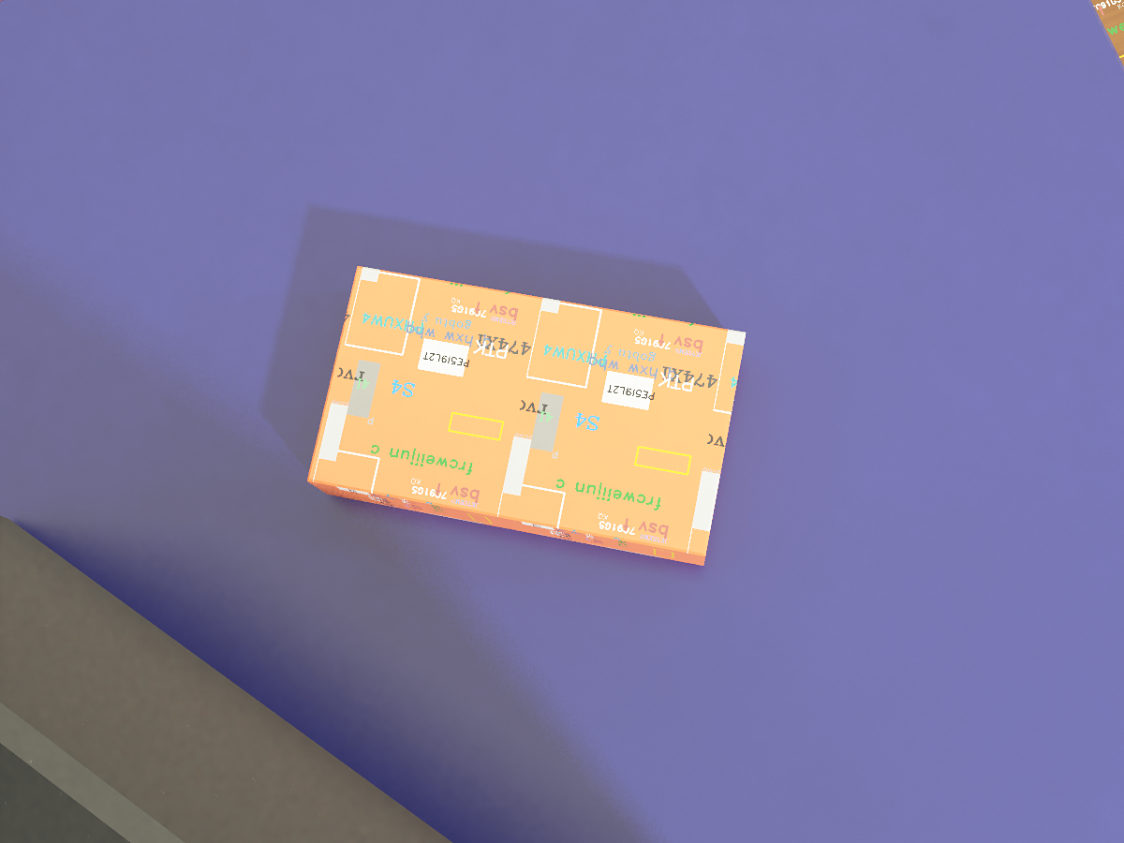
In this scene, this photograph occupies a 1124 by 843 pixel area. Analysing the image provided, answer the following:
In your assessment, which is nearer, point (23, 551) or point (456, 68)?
point (23, 551)

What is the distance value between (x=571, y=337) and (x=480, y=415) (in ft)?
0.138

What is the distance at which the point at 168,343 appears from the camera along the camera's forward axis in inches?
22.19

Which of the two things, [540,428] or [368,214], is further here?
[368,214]

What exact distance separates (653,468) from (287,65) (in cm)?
22.4

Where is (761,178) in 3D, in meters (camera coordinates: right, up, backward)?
(0.076, 0.092, -0.559)

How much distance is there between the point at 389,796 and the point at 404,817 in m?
0.021

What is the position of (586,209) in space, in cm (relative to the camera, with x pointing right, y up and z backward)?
(0.9, 8.1, -56.2)

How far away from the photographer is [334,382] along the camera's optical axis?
52.2cm

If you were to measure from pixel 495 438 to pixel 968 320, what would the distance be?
0.179m

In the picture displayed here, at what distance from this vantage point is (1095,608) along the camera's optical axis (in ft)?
1.697

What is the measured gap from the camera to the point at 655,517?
1.653 ft

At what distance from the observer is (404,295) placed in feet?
1.729

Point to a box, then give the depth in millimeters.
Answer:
[528, 414], 515 millimeters

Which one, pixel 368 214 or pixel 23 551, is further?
pixel 368 214

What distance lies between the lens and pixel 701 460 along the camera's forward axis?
50.7 cm

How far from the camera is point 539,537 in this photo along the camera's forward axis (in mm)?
538

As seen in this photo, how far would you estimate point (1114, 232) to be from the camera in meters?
0.544
